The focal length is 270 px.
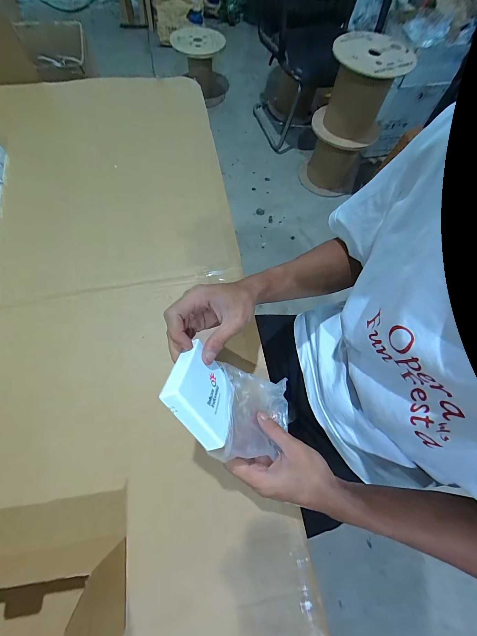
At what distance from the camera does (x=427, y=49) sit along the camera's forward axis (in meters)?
1.315

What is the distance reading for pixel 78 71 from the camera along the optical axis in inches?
40.69

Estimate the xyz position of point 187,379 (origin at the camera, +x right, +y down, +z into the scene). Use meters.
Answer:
(-0.049, 0.060, 0.258)

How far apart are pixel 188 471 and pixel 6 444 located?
0.827 ft

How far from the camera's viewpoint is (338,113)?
137.5cm

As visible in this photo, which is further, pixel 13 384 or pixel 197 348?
pixel 13 384

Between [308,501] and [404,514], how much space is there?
11.3 centimetres

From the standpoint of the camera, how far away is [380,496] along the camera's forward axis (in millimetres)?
316

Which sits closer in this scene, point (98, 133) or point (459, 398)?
point (459, 398)

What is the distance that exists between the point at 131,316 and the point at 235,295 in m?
0.229

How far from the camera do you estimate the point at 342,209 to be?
397 mm

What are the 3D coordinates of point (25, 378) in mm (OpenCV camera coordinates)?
(-319, 90, 400)

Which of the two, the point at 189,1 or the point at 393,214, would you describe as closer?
the point at 393,214

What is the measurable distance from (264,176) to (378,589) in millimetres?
1999

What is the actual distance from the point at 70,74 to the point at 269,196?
1.056 m

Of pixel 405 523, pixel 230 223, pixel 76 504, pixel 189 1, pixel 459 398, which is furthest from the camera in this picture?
pixel 189 1

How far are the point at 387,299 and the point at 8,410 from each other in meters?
0.532

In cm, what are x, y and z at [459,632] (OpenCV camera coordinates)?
(70.0, 99.5, 84.7)

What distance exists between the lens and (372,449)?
1.341 ft

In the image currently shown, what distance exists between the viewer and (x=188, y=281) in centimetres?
48.7

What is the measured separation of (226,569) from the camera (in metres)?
0.330

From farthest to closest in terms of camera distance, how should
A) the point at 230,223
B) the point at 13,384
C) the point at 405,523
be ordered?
the point at 230,223 > the point at 13,384 > the point at 405,523

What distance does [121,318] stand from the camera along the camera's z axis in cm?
45.2
